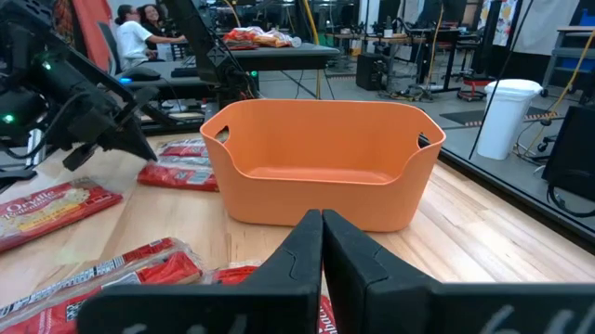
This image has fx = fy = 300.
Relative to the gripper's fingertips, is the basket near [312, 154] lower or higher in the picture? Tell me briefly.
The basket near [312, 154] is higher in the picture.
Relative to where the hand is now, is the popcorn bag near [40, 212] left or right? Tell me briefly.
My answer: left.
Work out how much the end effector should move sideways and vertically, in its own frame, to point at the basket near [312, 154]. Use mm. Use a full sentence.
It's 16mm to the right and 98mm down in the gripper's frame.
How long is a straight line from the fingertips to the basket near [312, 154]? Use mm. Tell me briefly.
393mm.
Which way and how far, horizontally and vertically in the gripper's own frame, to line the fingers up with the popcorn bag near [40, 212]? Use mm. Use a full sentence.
It's 347mm to the left and 137mm down in the gripper's frame.
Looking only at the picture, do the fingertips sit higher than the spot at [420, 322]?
Yes.
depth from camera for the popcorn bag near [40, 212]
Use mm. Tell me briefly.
Depth: 390mm.
